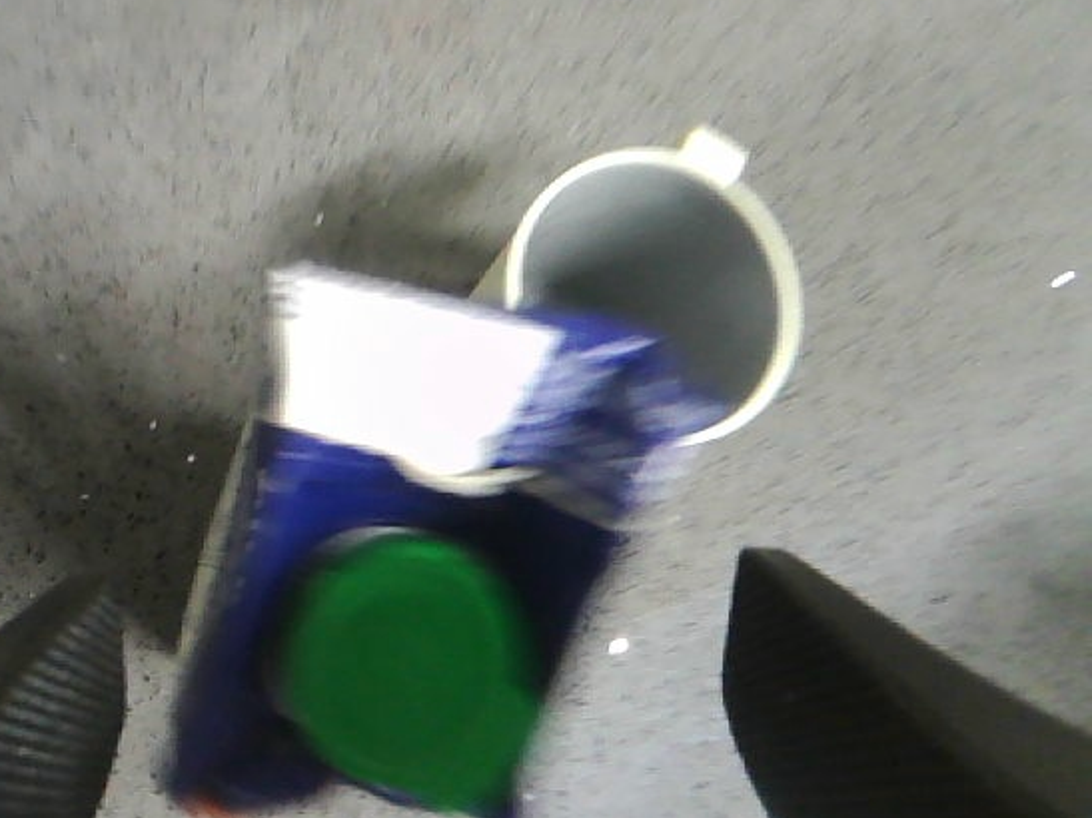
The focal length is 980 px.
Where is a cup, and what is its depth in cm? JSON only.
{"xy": [633, 230], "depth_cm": 29.6}
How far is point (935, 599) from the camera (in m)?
0.355
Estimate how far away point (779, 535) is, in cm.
35.0
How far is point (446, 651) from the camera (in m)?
0.139
